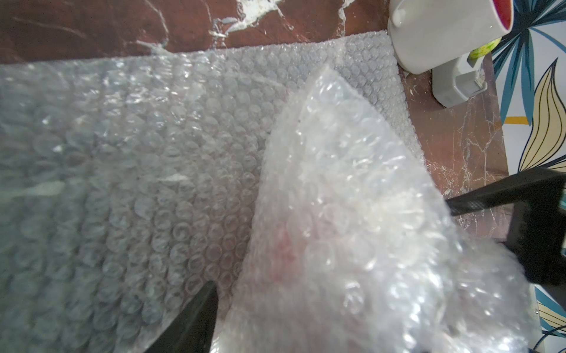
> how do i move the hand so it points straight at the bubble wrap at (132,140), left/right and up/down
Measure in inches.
left 3.0 in; up 2.2 in
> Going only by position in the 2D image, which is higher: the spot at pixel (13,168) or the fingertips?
the spot at pixel (13,168)
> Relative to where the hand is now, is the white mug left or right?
right
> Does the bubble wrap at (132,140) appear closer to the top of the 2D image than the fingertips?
yes
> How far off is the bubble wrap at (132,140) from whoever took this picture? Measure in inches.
about 4.0 in
